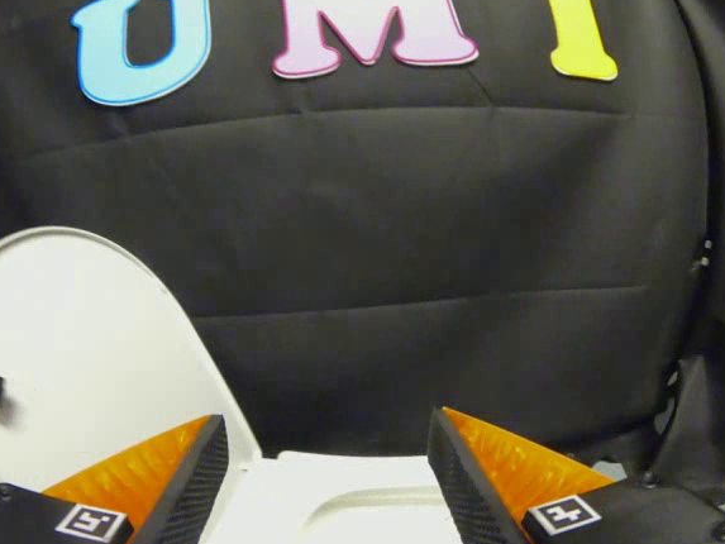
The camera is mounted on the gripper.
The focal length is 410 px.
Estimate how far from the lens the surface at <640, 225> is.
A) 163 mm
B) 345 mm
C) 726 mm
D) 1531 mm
C
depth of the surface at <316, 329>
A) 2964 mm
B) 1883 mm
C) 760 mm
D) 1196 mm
C
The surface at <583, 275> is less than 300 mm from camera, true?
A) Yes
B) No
B
